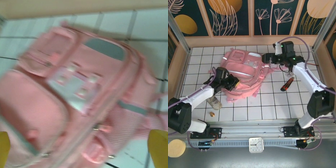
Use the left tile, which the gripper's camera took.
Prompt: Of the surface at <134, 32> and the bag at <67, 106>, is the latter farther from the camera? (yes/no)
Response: No.

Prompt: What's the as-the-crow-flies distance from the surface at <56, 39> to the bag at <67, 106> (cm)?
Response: Roughly 21.0 centimetres.

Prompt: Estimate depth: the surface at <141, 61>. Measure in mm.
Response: Roughly 287 millimetres.

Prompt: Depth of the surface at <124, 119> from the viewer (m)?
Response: Roughly 0.263 metres.

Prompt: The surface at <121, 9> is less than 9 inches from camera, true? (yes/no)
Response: No.

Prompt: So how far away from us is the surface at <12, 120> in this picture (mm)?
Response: Roughly 281 millimetres.

